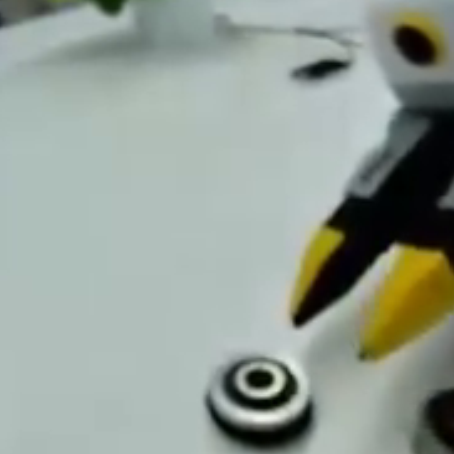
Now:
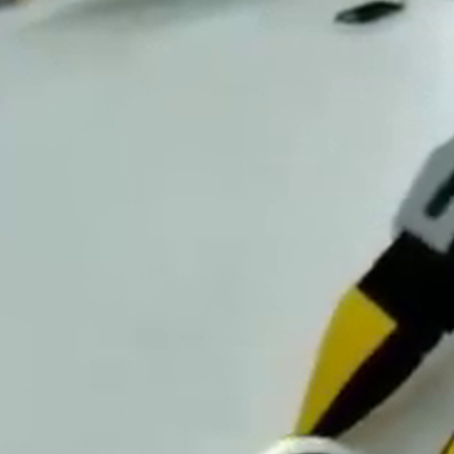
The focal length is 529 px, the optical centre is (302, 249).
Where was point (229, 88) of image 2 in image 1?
[202, 132]
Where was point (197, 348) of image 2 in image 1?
[186, 307]
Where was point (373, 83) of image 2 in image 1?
[317, 131]
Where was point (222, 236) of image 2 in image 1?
[201, 239]
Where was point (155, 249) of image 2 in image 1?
[153, 246]
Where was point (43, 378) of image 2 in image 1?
[78, 326]
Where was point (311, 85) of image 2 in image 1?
[267, 132]
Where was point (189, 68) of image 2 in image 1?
[169, 114]
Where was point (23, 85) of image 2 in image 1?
[28, 120]
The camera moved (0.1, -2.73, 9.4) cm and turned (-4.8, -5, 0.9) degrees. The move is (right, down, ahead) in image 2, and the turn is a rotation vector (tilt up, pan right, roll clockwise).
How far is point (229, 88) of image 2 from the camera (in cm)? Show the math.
Same point in image 1: (202, 132)
Lens distortion: too large to triangulate
Depth ≈ 37.5 cm
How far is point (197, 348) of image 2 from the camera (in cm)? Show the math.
Same point in image 1: (186, 307)
Lens distortion: small
Without the rotation = (186, 307) rotated by (4.8, 5, -0.9) degrees = (235, 263)
Shift in y = 263 - 348 = -85 px
Pixels from centre = 263 - 249 = 14 px
Depth = (focal length * move down - pixels from centre * move ahead) / shift = (529 * (-2.73) - 14 * 9.4) / (-85) = (-1444.17 - 131.6) / (-85) = -1575.77 / (-85) = 18.5 cm
